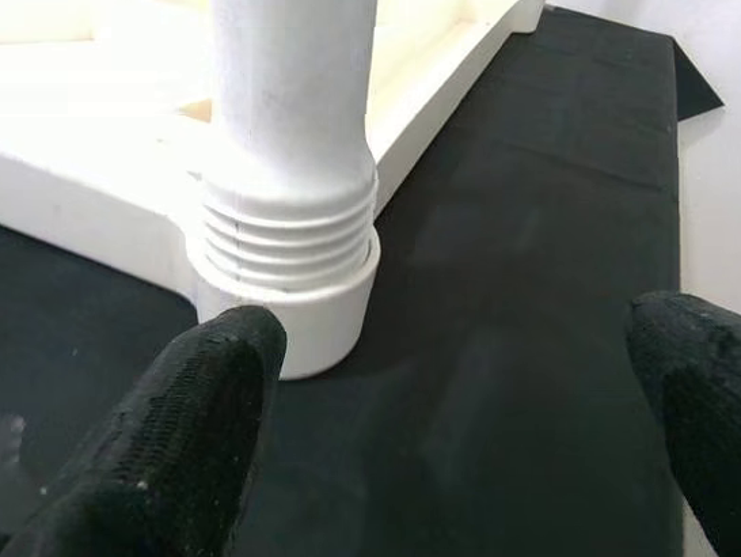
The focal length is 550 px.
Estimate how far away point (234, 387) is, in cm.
7.4
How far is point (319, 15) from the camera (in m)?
0.123
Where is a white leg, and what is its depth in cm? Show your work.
Pixel: (284, 239)
Opposite edges: (212, 157), (372, 159)
Apparent size = √((372 − 212)² + (159 − 157)²) = 160 px
Actual size ≈ 4.4 cm
Depth = focal length × actual size / apparent size = 550 × 4.4 / 160 = 15.1 cm
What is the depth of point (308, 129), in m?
0.140
